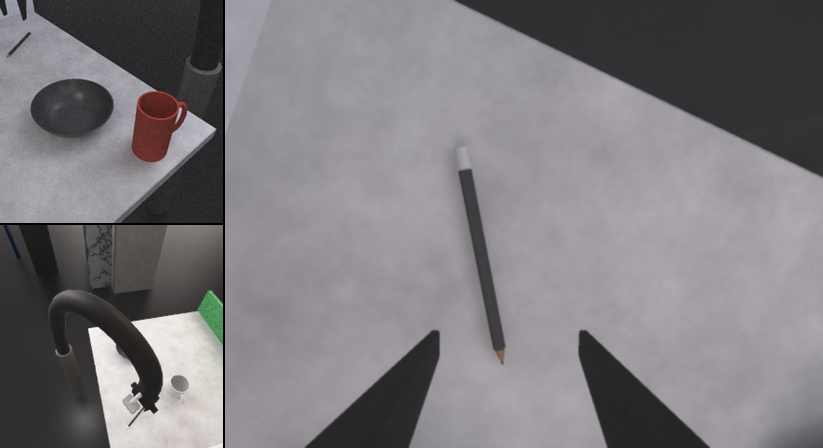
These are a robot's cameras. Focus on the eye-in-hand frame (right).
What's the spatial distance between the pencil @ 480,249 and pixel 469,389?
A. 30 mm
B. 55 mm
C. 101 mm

C. 101 mm

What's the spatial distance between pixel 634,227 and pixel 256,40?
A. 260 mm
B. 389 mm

A. 260 mm

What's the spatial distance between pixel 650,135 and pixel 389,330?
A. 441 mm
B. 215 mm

B. 215 mm

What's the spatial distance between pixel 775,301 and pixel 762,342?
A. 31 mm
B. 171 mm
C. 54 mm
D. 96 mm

A. 31 mm

